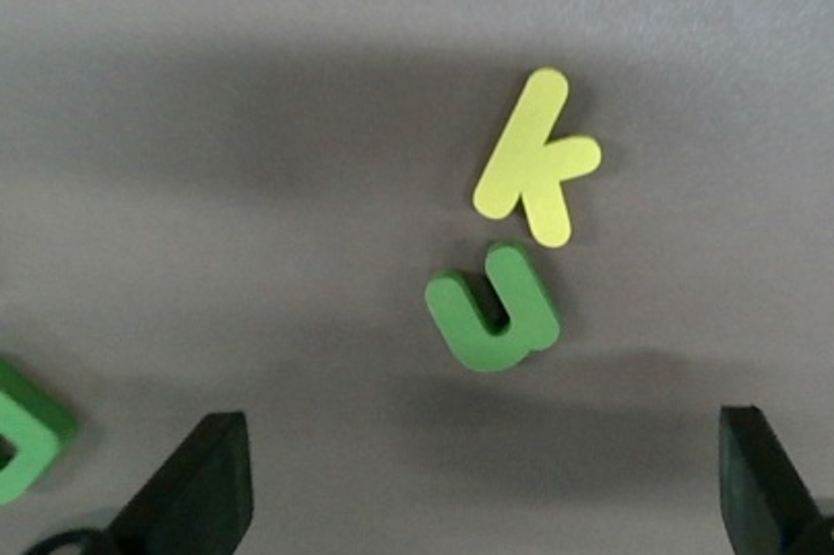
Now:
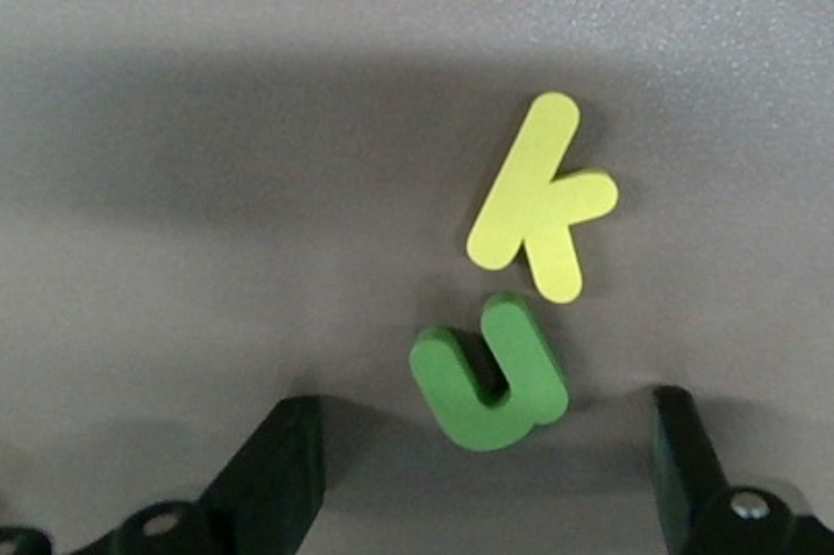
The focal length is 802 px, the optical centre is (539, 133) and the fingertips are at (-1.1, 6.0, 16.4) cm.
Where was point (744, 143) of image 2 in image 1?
[711, 113]
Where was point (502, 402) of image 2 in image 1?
[503, 332]
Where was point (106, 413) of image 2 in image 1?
[170, 342]
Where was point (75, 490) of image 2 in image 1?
[143, 404]
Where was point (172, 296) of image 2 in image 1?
[223, 241]
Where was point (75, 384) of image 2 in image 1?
[143, 317]
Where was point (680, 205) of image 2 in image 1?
[657, 166]
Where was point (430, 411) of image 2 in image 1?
[443, 340]
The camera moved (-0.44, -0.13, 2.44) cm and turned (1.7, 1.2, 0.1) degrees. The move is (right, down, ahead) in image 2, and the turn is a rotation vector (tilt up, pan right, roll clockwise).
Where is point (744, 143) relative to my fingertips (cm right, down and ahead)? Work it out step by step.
In image 1: (711, 113)
Lens distortion: small
Corrected for the turn = (711, 113) rotated by (-1.7, -1.2, -0.1) degrees = (693, 137)
Shift in x = 693 − 744 = -51 px
Pixels from centre = 693 − 539 = 154 px
Depth = (focal length × move right − pixels from centre × move ahead) / shift = (802 × (-0.44) − 154 × 2.44) / (-51) = (-352.88 − 375.76) / (-51) = -728.64 / (-51) = 14.3 cm
Right of the camera = (x − centre x) × depth / focal length = (744 − 539) × 14.3 / 802 = 3.7 cm
Down from the camera = (y − centre y) × depth / focal length = (143 − 133) × 14.3 / 802 = 0.2 cm
From the fingertips = (right, down, depth) − fingertips = (3.7, 0.2, 14.3) − (-1.1, 6.0, 16.4) = (4.8, -5.8, -2.1) cm
Between the fingers? no
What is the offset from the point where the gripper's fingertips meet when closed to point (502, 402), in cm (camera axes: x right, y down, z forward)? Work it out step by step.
In image 1: (503, 332)
Lens distortion: small
Corrected for the turn = (503, 332) rotated by (-1.7, -1.2, -0.1) degrees = (486, 358)
Shift in y = 358 − 402 = -44 px
Pixels from centre = 358 − 133 = 225 px
Depth = (focal length × move down − pixels from centre × move ahead) / shift = (802 × (-0.13) − 225 × 2.44) / (-44) = (-104.26 − 549) / (-44) = -653.26 / (-44) = 14.8 cm
Right of the camera = (x − centre x) × depth / focal length = (502 − 539) × 14.8 / 802 = -0.7 cm
Down from the camera = (y − centre y) × depth / focal length = (402 − 133) × 14.8 / 802 = 5.0 cm
From the fingertips = (right, down, depth) − fingertips = (-0.7, 5.0, 14.8) − (-1.1, 6.0, 16.4) = (0.4, -1.0, -1.6) cm
Between the fingers? maybe
